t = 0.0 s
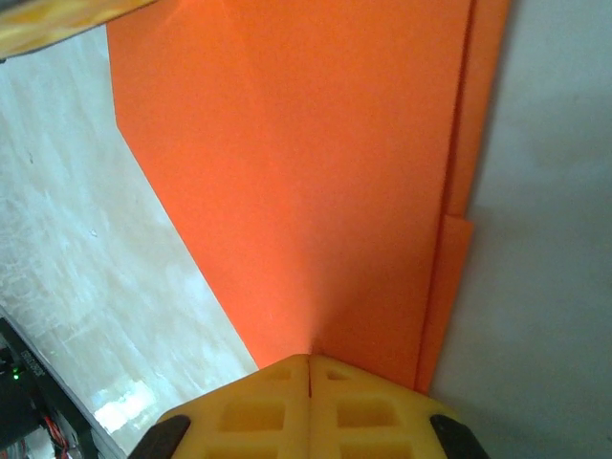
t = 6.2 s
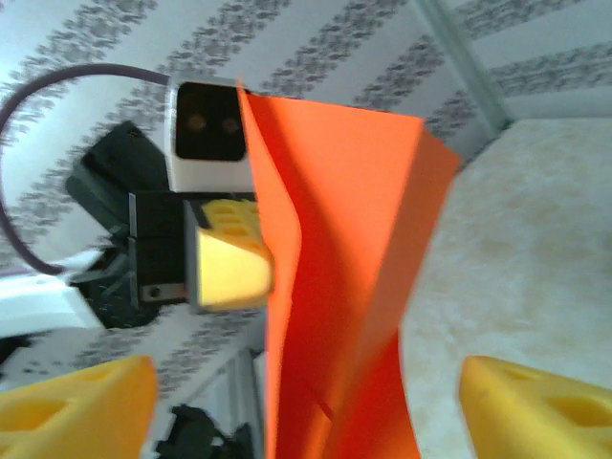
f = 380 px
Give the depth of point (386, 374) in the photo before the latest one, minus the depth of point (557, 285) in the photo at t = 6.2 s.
-34.1 centimeters.
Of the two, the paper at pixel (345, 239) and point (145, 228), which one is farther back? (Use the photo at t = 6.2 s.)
Point (145, 228).
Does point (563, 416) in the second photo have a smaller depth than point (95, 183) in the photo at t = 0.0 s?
Yes.
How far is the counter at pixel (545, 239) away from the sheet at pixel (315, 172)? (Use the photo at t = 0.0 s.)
4.0 centimeters.
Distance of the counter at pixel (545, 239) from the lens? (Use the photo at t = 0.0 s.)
5.2 centimeters.
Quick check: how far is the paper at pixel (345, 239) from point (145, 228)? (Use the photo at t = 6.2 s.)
12.9 centimeters.
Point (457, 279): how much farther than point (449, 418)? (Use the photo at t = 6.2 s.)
14.0 centimeters.
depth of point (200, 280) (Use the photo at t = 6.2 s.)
15.9 centimeters.
